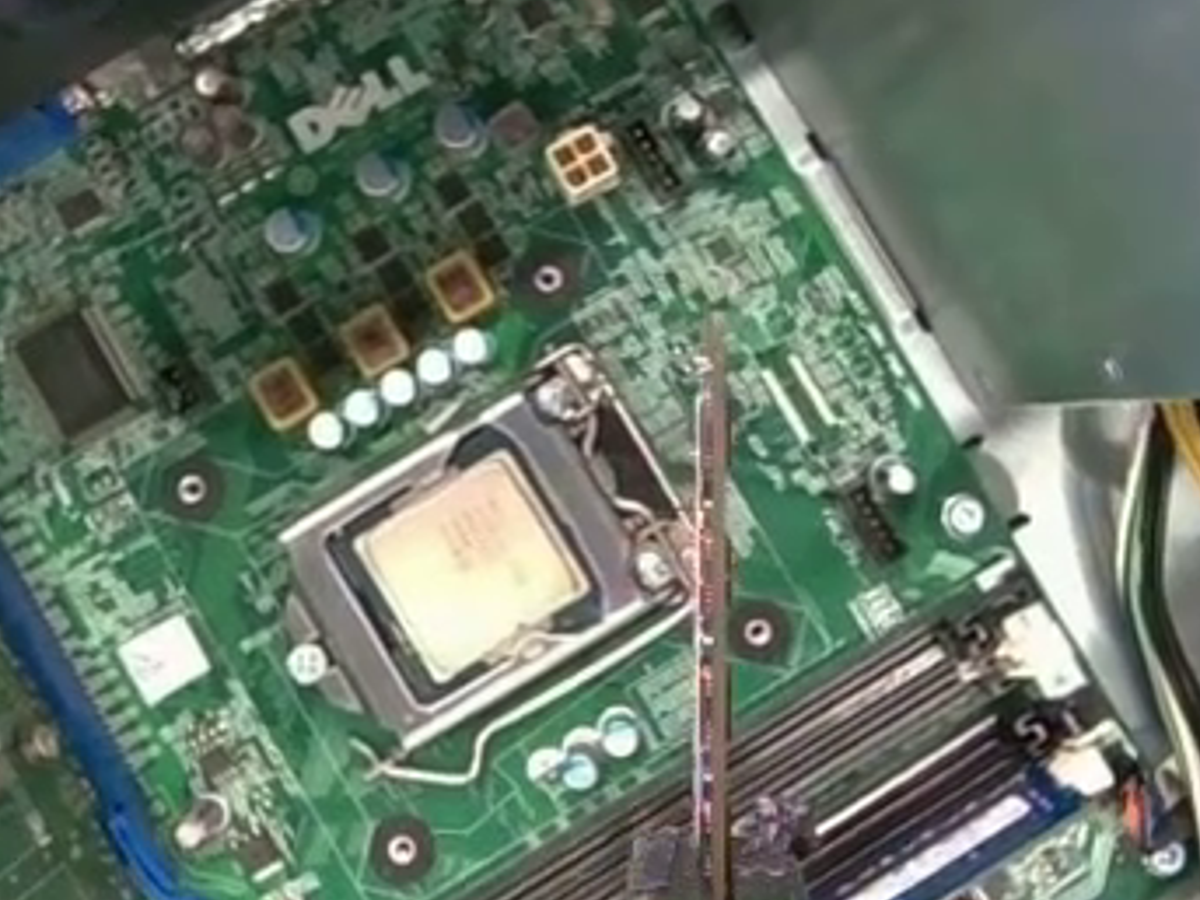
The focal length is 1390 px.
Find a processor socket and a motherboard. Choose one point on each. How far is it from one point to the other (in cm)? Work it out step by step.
Processor socket: pixel (488, 558), depth ≈ 24.7 cm
Motherboard: pixel (180, 471), depth ≈ 25.3 cm
Offset across the image ≈ 5.9 cm
Depth offset = 25.3 - 24.7 = 0.6 cm
Total distance = sqrt(offset across the image^2 + depth offset^2) = sqrt(5.9^2 + 0.6^2) = 5.9 cm
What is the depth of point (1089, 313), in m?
0.189
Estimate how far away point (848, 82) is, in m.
0.232
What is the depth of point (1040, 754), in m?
0.240
